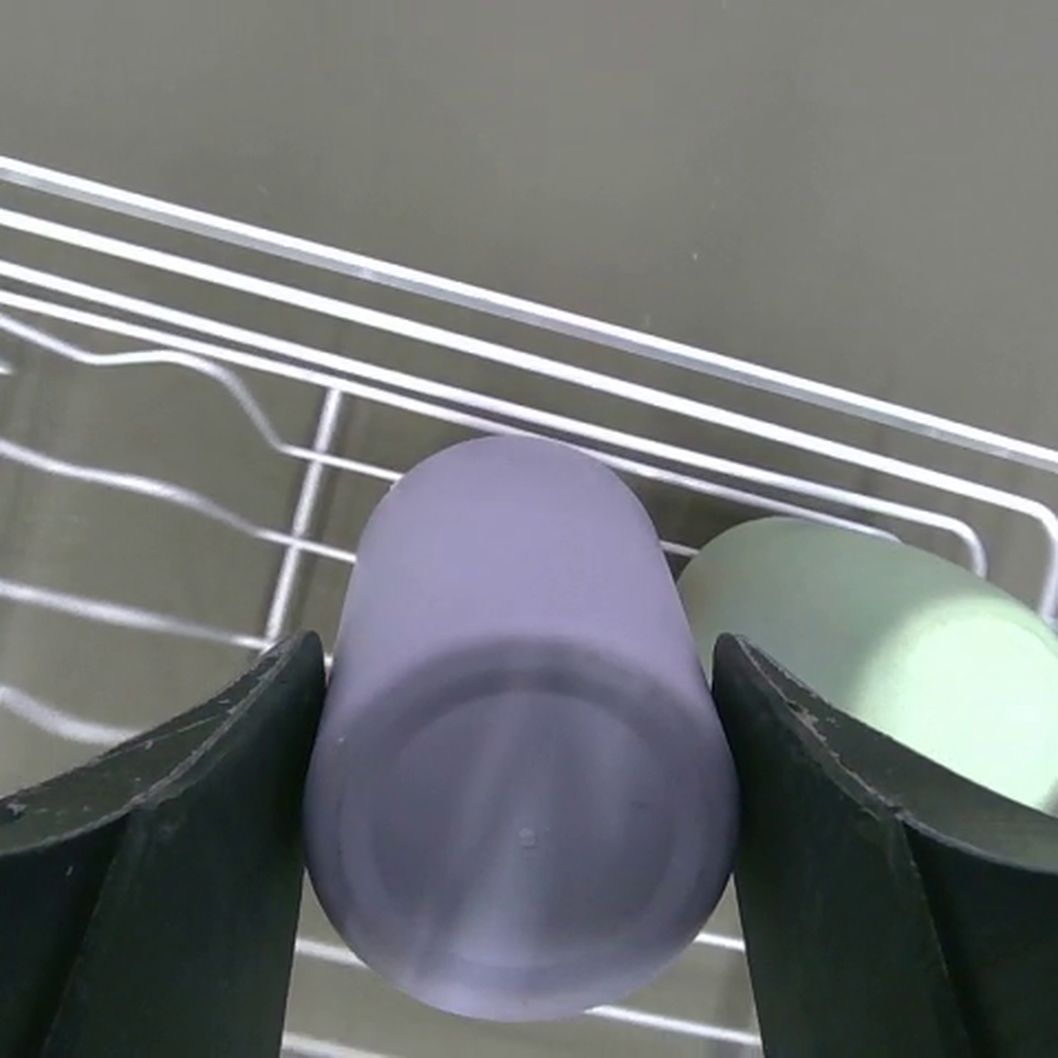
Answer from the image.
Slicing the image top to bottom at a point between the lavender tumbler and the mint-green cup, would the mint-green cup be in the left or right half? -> Right
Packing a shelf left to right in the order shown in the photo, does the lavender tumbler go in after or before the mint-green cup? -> Before
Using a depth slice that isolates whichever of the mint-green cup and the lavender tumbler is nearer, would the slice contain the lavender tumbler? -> Yes
